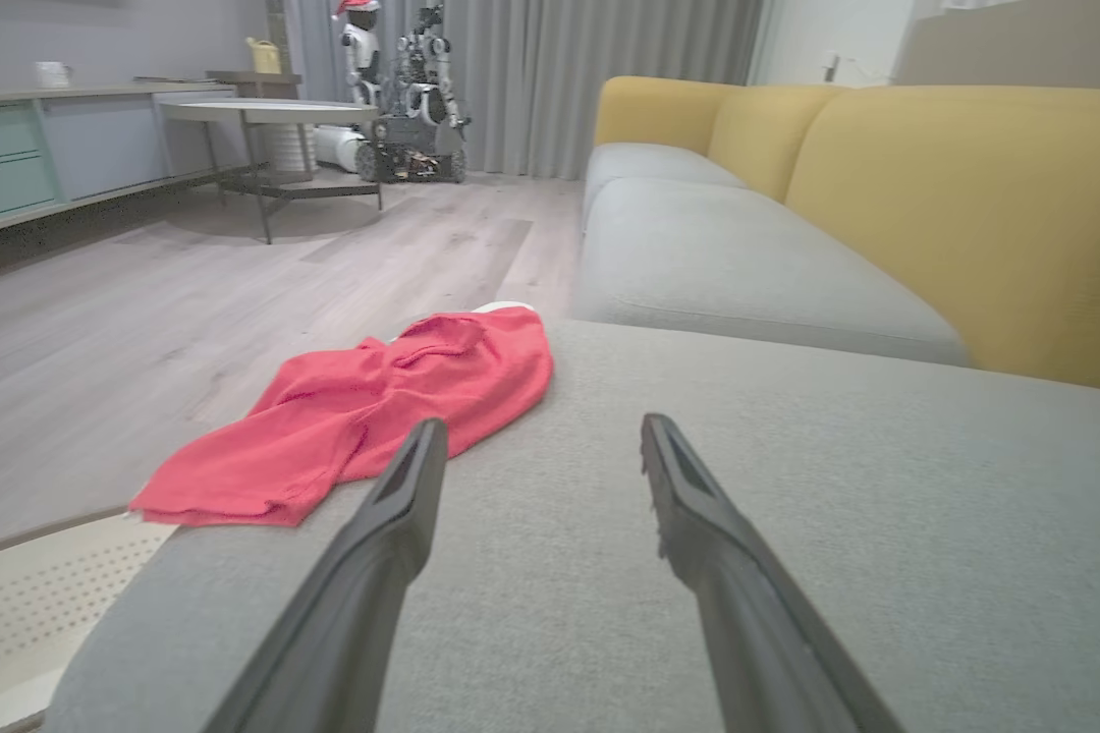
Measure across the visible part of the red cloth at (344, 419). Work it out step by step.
Physical span ≈ 31.0 cm
Edge pixels: (138, 510), (543, 332)
Apparent span = √((543 − 138)² + (510 − 332)²) = 442 px
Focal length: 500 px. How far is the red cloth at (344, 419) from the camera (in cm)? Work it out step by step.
Depth = focal length × physical span ÷ apparent span = 500 × 31.0 ÷ 442 = 35.1 cm
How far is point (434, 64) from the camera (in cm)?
305.9
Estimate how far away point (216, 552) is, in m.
0.27
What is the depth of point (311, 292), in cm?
149.8
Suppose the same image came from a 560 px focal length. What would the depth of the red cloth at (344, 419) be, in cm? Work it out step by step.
Depth = focal length × physical span ÷ apparent span = 560 × 31.0 ÷ 442 = 39.3 cm
